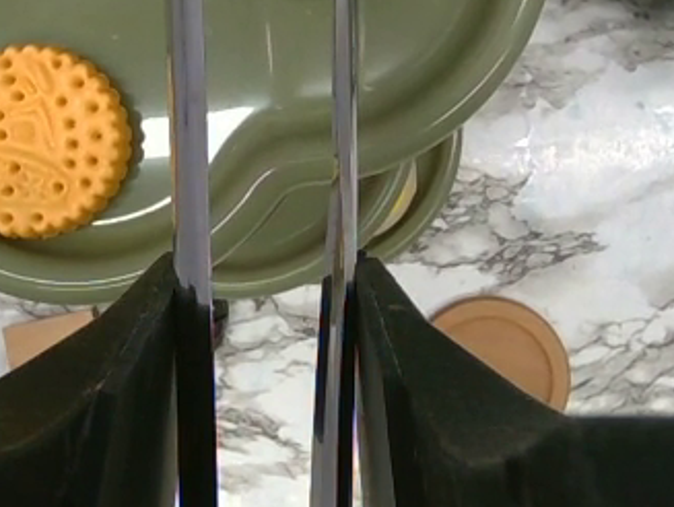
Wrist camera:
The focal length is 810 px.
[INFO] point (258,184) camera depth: 191 millimeters
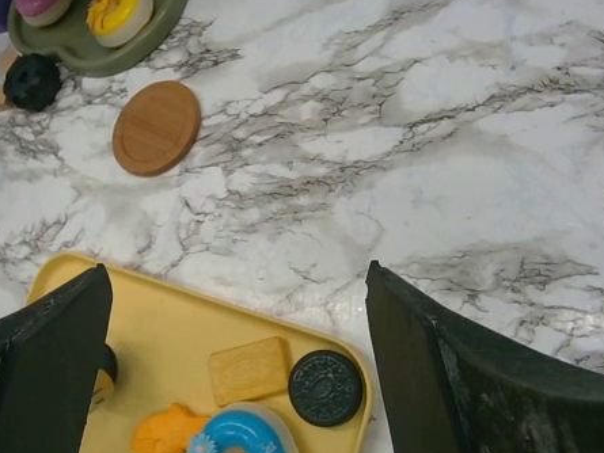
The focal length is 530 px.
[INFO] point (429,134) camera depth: 367 millimeters
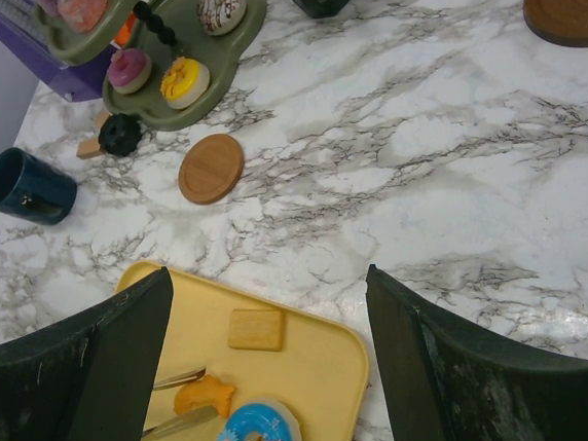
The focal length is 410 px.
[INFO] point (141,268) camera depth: 469 millimeters
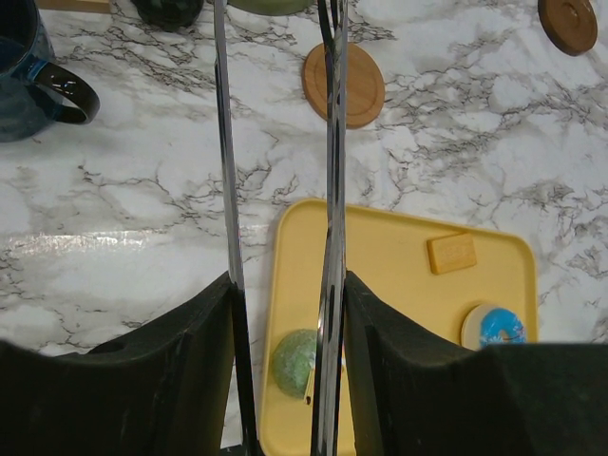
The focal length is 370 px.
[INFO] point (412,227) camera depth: 375 millimeters
